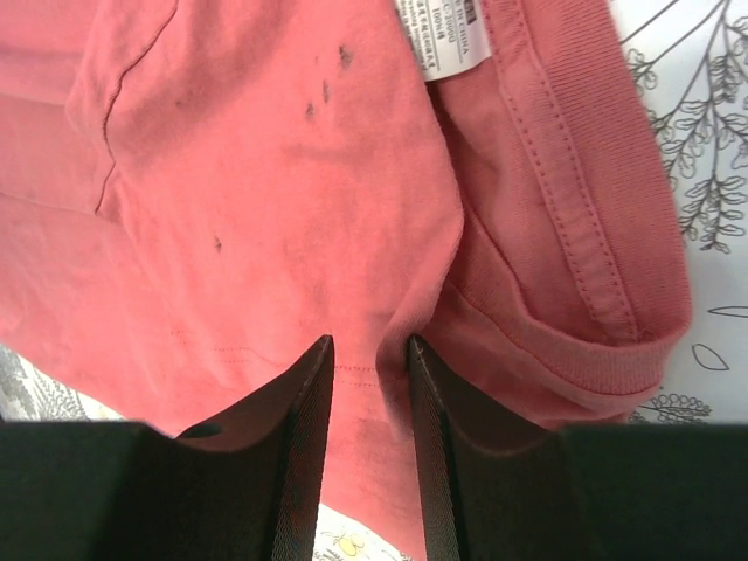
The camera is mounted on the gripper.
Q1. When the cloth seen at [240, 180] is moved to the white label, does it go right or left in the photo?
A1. right

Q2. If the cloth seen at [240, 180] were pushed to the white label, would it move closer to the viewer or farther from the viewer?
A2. closer

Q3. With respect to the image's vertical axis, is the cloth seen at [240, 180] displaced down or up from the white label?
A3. down

